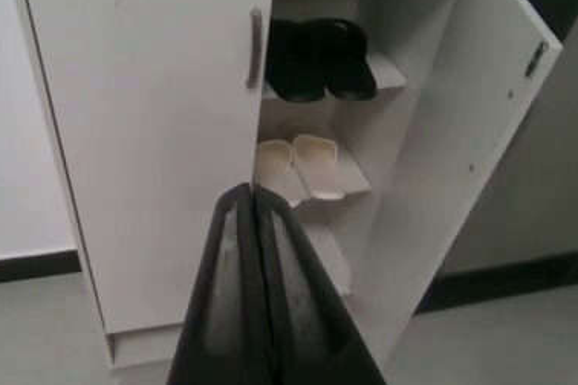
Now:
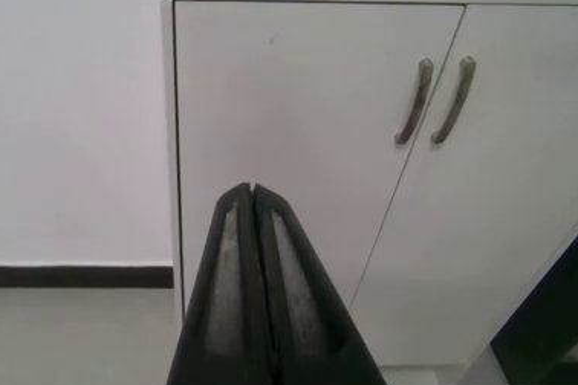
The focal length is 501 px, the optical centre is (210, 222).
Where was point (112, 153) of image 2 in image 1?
[5, 141]
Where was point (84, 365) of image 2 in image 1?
[9, 355]
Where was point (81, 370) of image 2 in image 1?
[7, 360]
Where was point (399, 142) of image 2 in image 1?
[249, 87]
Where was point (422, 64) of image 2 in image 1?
[253, 14]
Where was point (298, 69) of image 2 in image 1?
[145, 27]
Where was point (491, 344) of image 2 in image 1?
hidden
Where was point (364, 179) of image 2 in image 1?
[227, 125]
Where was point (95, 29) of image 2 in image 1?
out of view
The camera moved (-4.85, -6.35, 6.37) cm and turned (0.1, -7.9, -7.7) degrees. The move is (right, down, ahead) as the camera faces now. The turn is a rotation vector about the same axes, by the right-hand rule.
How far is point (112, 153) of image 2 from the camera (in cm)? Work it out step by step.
In image 1: (5, 141)
Lens distortion: small
Corrected for the turn = (5, 141) rotated by (-0.1, 7.9, 7.7) degrees = (94, 124)
Shift in y = 124 − 153 = -29 px
Pixels from centre = 124 − 222 = -98 px
Depth = (focal length × move down − pixels from centre × move ahead) / shift = (501 × (-6.35) − (-98) × 6.37) / (-29) = (-3181.35 − (-624.26)) / (-29) = -2557.09 / (-29) = 88.2 cm
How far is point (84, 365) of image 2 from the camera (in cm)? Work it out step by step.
In image 1: (9, 355)
Lens distortion: small
Corrected for the turn = (9, 355) rotated by (-0.1, 7.9, 7.7) degrees = (70, 327)
Shift in y = 327 − 365 = -38 px
Pixels from centre = 327 − 222 = 105 px
Depth = (focal length × move down − pixels from centre × move ahead) / shift = (501 × (-6.35) − 105 × 6.37) / (-38) = (-3181.35 − 668.85) / (-38) = -3850.2 / (-38) = 101.3 cm
